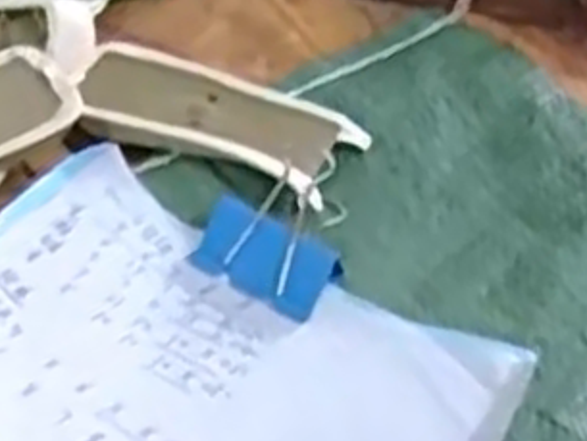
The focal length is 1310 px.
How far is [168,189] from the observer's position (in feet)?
1.654

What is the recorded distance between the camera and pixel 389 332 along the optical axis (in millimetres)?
466

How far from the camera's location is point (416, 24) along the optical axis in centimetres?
58.8

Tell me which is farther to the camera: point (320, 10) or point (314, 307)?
point (320, 10)

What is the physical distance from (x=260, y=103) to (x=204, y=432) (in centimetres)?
16.1

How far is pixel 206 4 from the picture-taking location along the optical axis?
1.959 ft

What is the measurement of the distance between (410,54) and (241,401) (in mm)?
194

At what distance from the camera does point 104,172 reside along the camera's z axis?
0.488m

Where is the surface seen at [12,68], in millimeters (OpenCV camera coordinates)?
(-109, -59, 508)

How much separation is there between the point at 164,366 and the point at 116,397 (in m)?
0.023

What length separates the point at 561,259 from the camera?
492 millimetres

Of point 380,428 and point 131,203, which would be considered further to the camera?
point 131,203

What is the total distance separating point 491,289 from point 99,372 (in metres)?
0.150

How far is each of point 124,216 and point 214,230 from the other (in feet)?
0.111

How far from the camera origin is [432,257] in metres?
0.496

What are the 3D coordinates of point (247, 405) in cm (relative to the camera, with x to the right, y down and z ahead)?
(-1.5, 6.2, 43.8)

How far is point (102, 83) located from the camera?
0.535 metres

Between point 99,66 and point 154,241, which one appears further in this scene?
point 99,66

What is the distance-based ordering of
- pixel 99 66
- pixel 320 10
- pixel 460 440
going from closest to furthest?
pixel 460 440 < pixel 99 66 < pixel 320 10

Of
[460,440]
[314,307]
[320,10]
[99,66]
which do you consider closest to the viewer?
[460,440]

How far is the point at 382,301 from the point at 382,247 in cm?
2.5

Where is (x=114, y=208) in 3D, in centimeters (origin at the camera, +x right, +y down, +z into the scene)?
(-6.6, -0.4, 48.2)

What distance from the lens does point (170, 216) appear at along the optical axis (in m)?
0.497
